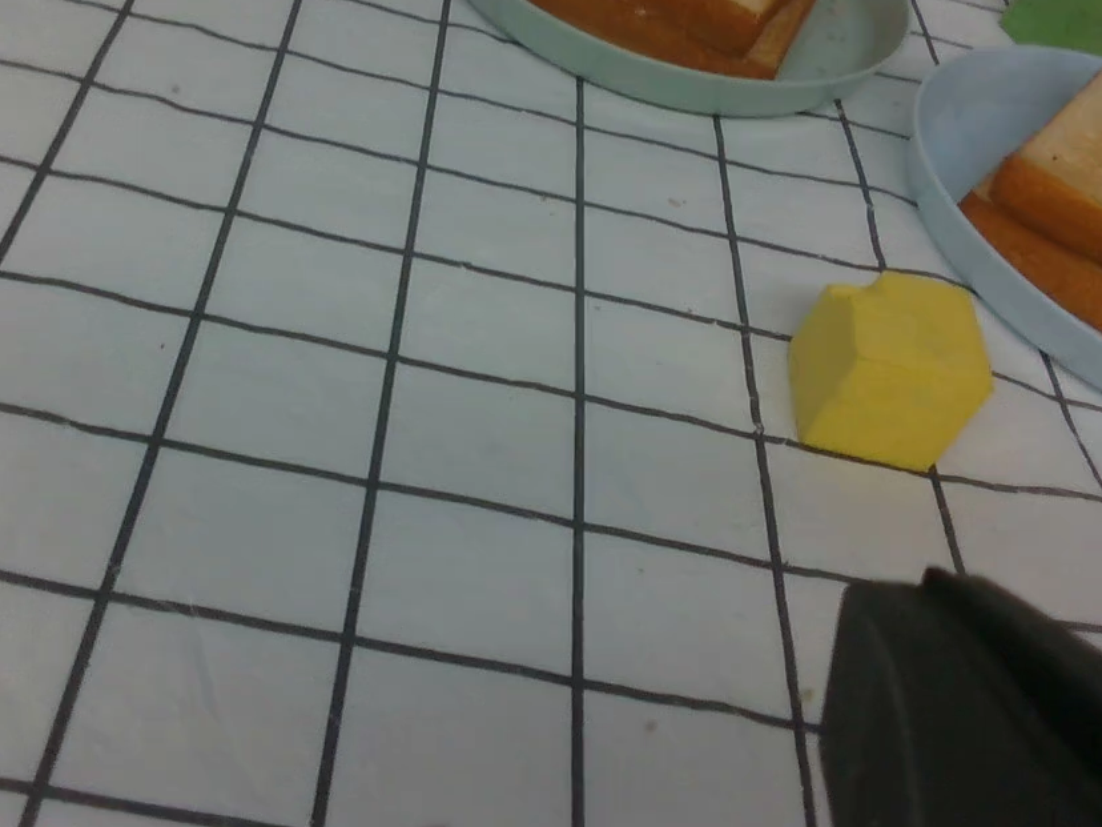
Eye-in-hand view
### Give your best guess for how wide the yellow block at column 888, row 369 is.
57 mm.

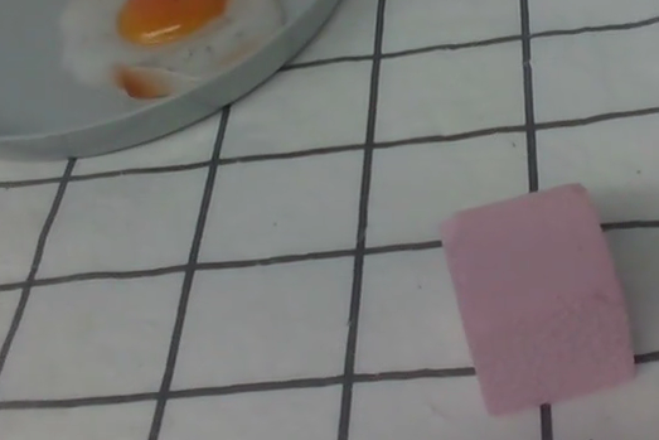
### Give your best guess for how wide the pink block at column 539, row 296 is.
35 mm.

